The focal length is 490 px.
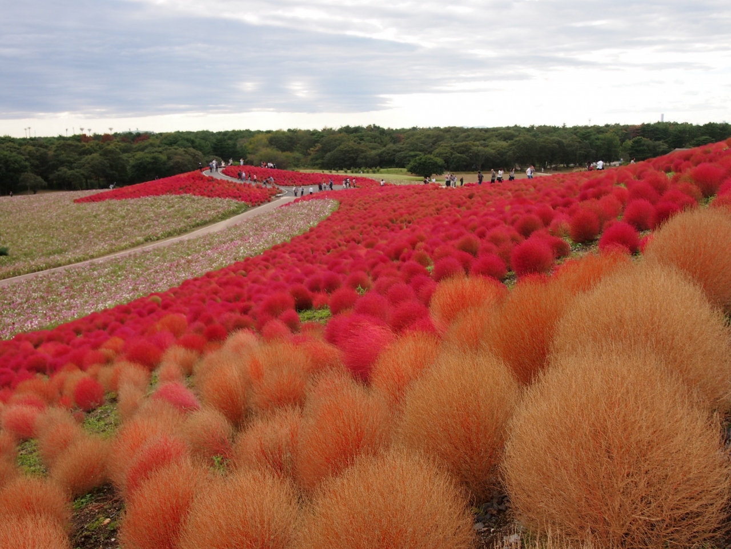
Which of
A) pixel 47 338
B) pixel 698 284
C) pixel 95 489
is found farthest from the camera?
pixel 47 338

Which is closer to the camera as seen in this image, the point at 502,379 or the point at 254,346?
the point at 502,379

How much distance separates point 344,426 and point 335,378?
1409 millimetres

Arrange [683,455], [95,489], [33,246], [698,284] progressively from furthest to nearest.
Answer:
1. [33,246]
2. [95,489]
3. [698,284]
4. [683,455]

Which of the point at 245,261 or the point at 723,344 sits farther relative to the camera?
the point at 245,261

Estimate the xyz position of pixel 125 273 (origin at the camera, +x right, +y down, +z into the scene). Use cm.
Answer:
(-1205, -7, 2438)

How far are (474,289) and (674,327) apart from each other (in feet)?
10.6

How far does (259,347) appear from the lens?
26.7 ft

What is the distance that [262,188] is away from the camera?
50.2 metres

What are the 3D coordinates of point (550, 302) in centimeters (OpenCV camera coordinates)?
(194, 29, 509)

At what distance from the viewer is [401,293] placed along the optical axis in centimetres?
898

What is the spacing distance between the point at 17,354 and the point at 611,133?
83.2 metres

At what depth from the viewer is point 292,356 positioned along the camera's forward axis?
6.68 m

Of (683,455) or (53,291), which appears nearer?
(683,455)

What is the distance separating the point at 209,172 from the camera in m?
60.7

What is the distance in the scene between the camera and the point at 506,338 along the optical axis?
4.96m

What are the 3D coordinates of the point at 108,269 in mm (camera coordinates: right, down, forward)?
(-13284, -281, 25141)

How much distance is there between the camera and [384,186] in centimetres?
4203

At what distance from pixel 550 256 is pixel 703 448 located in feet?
21.1

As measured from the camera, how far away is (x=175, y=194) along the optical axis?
4694cm

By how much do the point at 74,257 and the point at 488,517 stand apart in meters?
31.8

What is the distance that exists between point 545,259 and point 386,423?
17.8 ft

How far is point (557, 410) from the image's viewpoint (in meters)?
3.01
